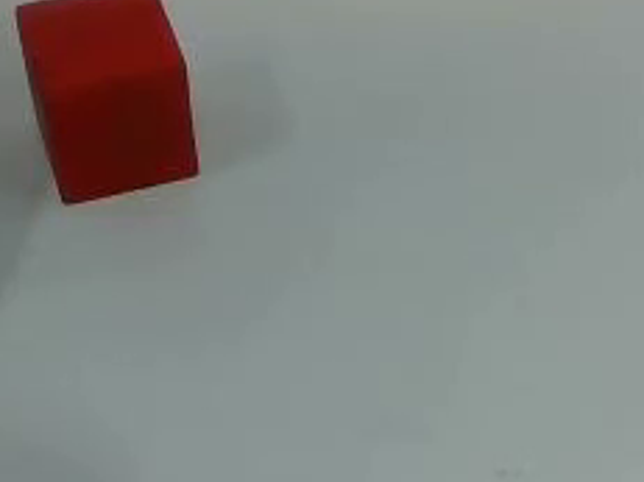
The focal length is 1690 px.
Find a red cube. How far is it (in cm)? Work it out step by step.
Pixel: (104, 87)
Edges: (34, 107), (187, 73)
Apparent size = √((187 - 34)² + (107 - 73)²) = 157 px
Actual size ≈ 5.1 cm
Distance from the camera = focal length × actual size / apparent size = 1690 × 5.1 / 157 = 54.9 cm
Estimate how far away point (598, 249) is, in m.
0.55
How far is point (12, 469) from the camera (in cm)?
50.7
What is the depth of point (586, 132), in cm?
59.2
